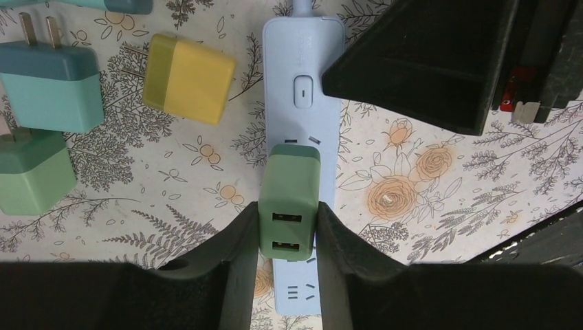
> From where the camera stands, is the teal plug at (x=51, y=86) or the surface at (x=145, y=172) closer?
The teal plug at (x=51, y=86)
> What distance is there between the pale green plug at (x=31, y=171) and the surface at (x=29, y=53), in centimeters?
6.7cm
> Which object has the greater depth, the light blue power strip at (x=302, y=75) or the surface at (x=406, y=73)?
The light blue power strip at (x=302, y=75)
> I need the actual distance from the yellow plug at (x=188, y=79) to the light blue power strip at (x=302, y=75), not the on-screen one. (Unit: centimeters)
6.2cm
